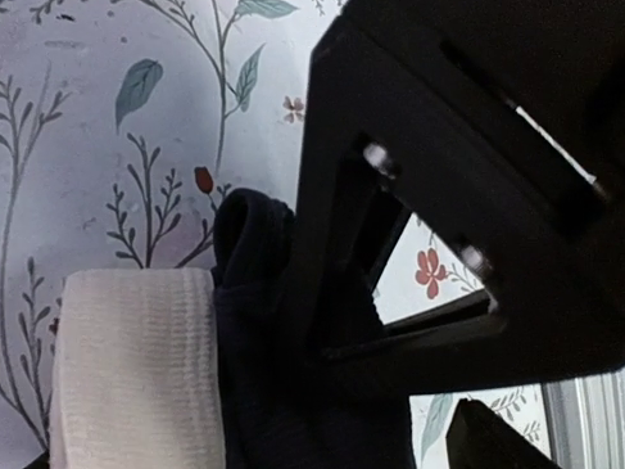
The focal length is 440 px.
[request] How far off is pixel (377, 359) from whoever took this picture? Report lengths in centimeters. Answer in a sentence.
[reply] Pixel (377, 359) lies at roughly 7.9 centimeters from the camera.
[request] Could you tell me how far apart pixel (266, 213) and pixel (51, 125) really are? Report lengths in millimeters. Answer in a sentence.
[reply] Measured point to point, pixel (266, 213) and pixel (51, 125) are 66 millimeters apart.
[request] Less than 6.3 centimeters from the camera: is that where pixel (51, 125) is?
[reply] No.
